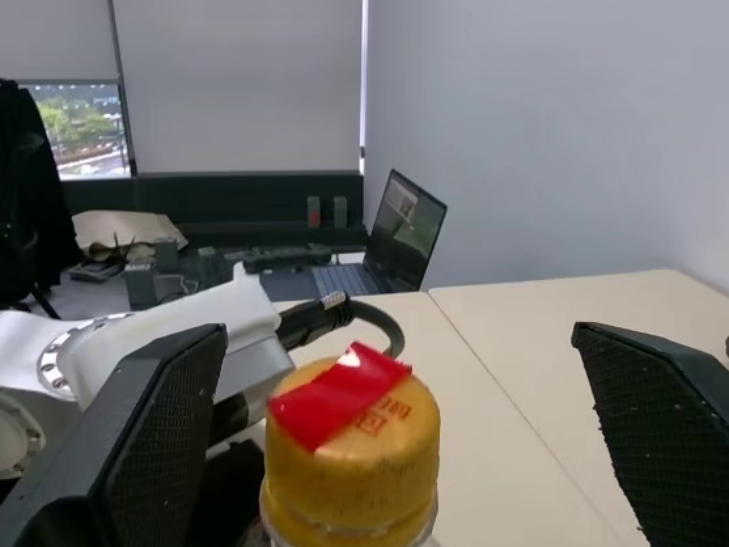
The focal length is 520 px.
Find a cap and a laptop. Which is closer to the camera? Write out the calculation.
Cap: pixel (350, 461), depth: about 7.8 cm
Laptop: pixel (403, 225), depth: about 96.9 cm
Depths: 7.8 < 96.9
Closer: cap
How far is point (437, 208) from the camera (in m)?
0.889
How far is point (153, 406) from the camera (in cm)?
6.9
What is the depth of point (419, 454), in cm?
8.1
